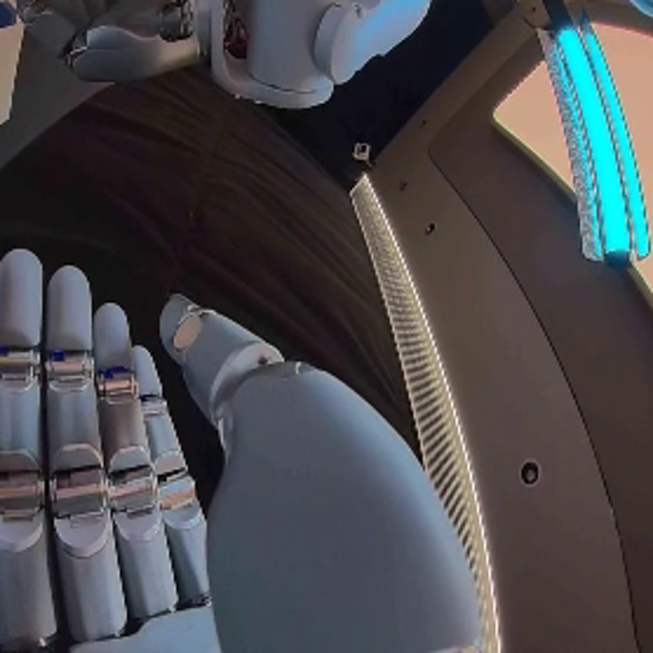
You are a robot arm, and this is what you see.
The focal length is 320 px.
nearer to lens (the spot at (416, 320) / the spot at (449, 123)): The spot at (416, 320).
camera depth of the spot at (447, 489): 4.2 ft.
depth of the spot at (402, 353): 5.8 ft.
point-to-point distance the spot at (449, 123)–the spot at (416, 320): 5.1 ft.
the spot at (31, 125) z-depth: 0.9 ft.
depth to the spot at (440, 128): 8.4 ft.
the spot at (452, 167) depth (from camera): 7.6 ft.
